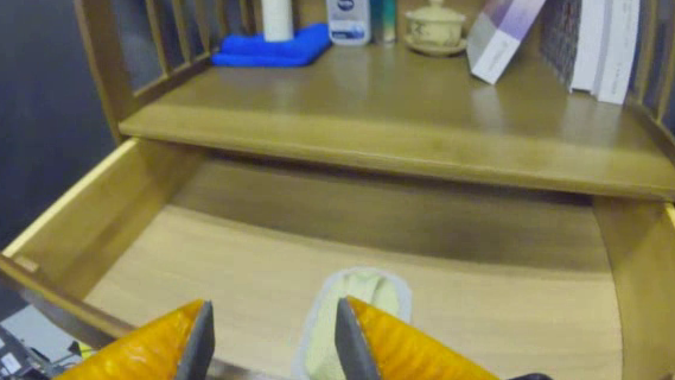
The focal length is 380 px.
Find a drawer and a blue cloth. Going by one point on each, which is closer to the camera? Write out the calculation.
Drawer: at (553, 279), depth ≈ 26.1 cm
Blue cloth: at (242, 50), depth ≈ 49.5 cm
Comparison: 26.1 < 49.5
Closer to the camera: drawer
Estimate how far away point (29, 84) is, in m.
0.946
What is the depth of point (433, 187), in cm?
40.2
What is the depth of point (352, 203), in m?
0.397
